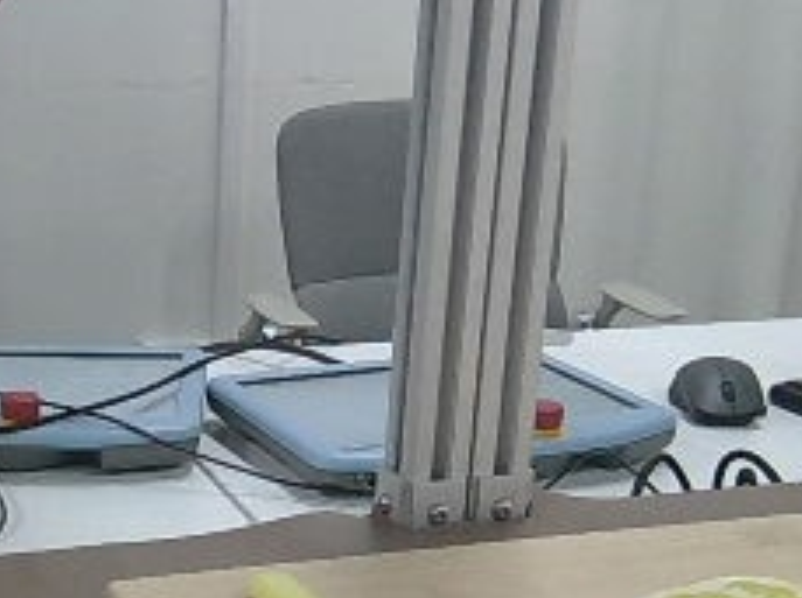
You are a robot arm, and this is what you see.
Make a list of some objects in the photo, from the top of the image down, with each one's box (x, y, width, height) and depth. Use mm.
- black computer mouse: [669, 357, 98, 70], 1292 mm
- blue gray plastic case: [207, 360, 469, 126], 1149 mm

